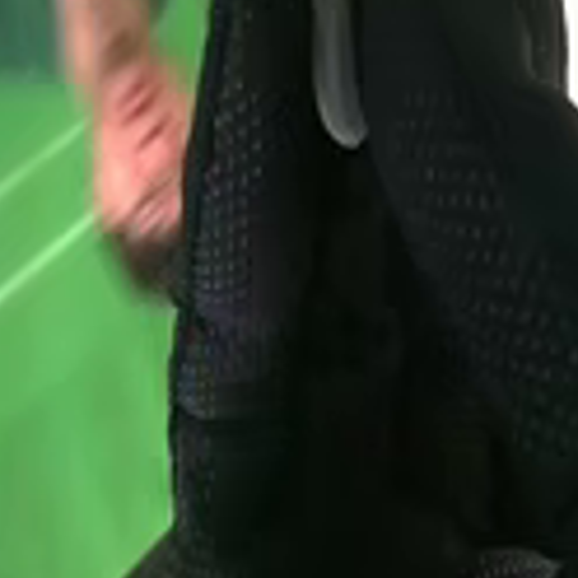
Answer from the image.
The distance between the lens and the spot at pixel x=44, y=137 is 117 centimeters.
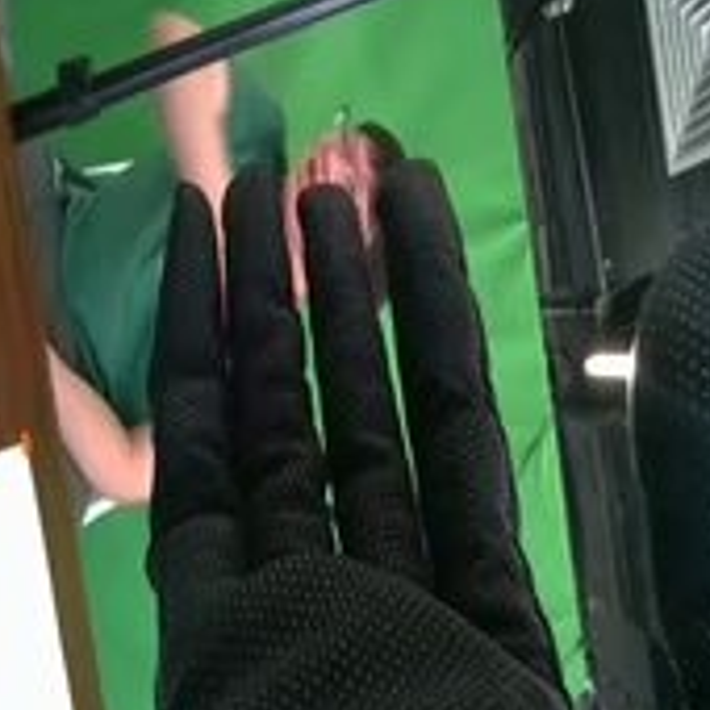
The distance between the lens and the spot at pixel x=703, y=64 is 166 centimeters.
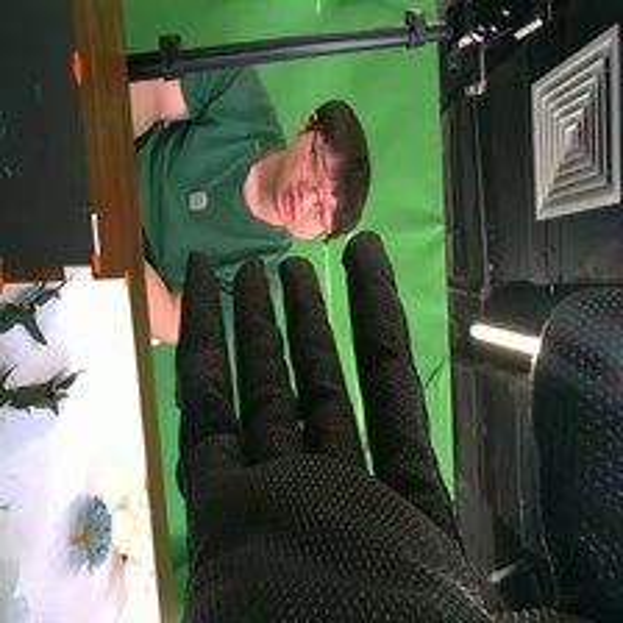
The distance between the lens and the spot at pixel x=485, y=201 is 231 centimeters.
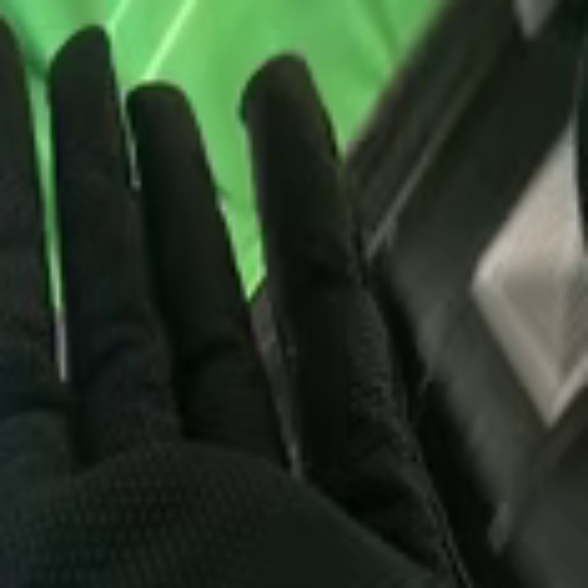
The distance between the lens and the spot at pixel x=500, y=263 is 213 centimeters.
